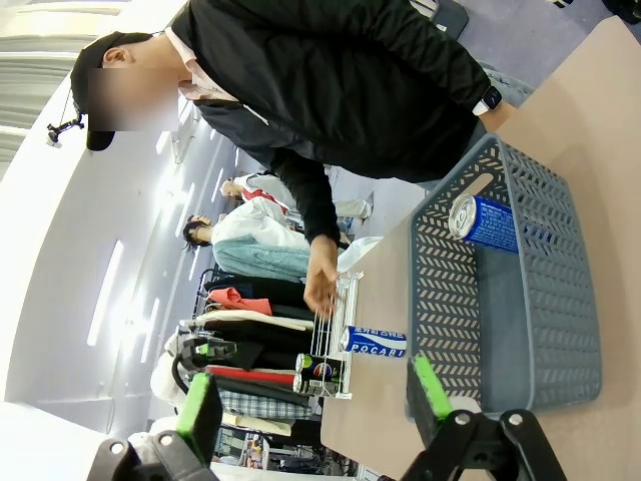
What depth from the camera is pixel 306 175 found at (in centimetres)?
92.8

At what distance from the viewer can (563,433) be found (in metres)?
0.338

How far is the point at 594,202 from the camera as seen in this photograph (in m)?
0.384

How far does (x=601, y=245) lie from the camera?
361 mm

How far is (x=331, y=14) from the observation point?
1.714ft

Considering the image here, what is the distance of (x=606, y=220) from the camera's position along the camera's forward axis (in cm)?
35.4

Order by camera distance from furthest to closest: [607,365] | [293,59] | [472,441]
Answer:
[293,59] > [607,365] > [472,441]

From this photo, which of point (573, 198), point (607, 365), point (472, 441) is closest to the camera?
point (472, 441)

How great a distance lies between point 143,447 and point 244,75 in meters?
0.648

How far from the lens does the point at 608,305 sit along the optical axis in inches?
12.87

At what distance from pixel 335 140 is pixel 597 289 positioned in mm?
523

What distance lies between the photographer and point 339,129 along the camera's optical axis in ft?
2.168

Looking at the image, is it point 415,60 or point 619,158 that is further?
point 415,60

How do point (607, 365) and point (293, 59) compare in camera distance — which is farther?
point (293, 59)

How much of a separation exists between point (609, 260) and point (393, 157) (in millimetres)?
477

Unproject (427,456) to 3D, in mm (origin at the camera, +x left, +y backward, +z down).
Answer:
(-29, -82, 53)

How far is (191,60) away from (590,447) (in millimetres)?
856

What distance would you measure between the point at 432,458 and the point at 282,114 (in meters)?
0.654

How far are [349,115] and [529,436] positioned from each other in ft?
2.111

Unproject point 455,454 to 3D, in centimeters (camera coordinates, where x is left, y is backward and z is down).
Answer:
(-3.6, -8.0, 5.2)

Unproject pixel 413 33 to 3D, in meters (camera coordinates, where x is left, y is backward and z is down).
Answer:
(-0.167, -0.532, -0.372)

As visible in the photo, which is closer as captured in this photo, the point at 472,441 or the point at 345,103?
the point at 472,441

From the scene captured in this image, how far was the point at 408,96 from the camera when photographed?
0.636 m
